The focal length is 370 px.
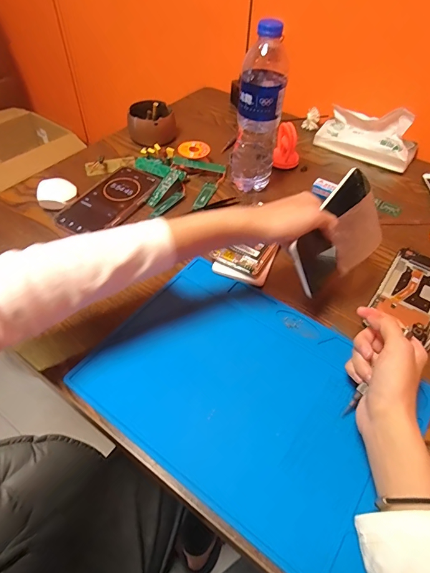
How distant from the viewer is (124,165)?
24.61 inches

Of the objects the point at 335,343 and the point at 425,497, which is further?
the point at 335,343

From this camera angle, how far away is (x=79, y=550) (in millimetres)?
482

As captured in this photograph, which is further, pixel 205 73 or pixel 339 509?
pixel 205 73

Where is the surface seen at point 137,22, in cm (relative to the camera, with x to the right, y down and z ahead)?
(-30.1, -102.7, 141.9)

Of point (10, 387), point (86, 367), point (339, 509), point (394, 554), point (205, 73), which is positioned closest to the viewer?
point (394, 554)

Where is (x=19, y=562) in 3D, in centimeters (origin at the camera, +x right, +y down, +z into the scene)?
(-25.4, 35.9, 47.4)

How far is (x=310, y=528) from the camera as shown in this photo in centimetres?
30.7

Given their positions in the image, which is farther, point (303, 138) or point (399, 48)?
point (399, 48)

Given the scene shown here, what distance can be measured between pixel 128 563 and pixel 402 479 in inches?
15.64

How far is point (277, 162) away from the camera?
0.648m

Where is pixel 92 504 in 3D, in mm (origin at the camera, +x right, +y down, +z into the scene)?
(-175, 311, 522)

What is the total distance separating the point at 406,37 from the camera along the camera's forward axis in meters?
0.888

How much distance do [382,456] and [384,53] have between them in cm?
100.2

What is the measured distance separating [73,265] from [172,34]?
1569mm

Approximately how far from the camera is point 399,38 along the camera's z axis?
2.940ft

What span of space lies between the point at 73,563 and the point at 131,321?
1.082 ft

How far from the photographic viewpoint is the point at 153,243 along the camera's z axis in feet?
1.073

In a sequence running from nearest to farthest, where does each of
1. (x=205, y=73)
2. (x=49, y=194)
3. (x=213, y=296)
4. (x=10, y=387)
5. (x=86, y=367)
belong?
(x=86, y=367) < (x=213, y=296) < (x=49, y=194) < (x=10, y=387) < (x=205, y=73)

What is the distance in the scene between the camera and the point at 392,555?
26.0 centimetres

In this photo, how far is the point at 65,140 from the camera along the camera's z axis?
1.066m

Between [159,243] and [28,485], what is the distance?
45.8 cm

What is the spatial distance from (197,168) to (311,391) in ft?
1.357
